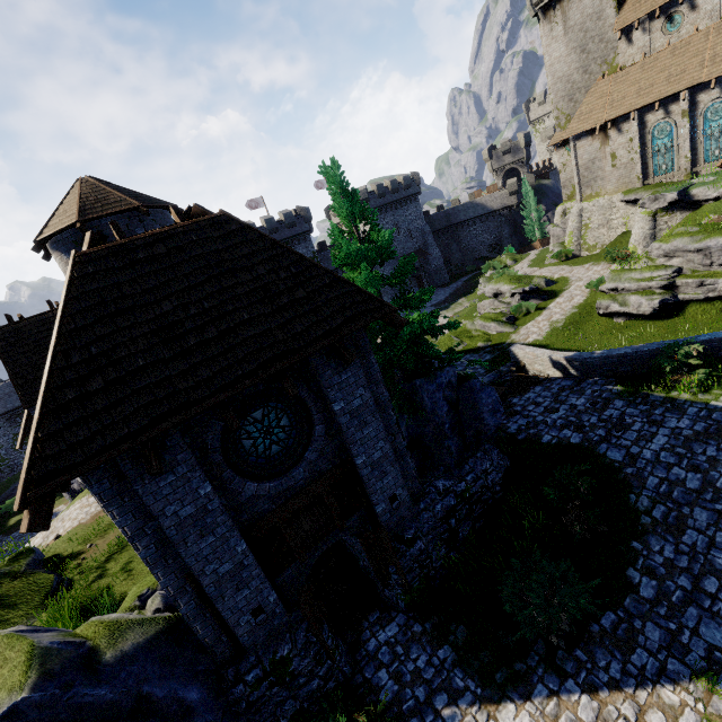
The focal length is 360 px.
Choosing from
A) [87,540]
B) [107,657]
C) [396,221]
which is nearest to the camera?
[107,657]

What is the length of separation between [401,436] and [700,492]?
23.9 ft

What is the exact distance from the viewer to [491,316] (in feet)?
88.0

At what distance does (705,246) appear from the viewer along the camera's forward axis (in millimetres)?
17609

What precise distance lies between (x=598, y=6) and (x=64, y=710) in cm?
4755

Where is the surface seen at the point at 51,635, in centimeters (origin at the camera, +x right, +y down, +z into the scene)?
(-593, 526, 691)

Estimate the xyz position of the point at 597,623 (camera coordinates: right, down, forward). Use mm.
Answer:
(5214, 5787, 7965)

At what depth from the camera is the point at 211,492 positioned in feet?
22.2

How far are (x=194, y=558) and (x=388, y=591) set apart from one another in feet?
17.7

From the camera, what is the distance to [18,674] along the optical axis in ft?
19.2

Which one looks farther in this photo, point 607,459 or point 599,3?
point 599,3

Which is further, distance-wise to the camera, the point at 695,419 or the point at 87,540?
the point at 87,540

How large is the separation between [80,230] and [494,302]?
2592 centimetres

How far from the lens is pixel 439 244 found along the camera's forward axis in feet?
201

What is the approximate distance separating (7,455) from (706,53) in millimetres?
66426

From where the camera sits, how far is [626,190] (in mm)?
30266

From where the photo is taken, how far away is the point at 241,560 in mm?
7203

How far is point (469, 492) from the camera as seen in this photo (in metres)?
10.3

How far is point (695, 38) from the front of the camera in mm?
24656

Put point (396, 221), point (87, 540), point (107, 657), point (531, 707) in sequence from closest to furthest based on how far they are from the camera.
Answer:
point (107, 657), point (531, 707), point (87, 540), point (396, 221)

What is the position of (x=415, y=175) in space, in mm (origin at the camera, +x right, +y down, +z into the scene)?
(8194, -27792, 54062)

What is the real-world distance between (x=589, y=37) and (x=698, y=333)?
2892 centimetres

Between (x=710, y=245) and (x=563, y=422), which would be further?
(x=710, y=245)
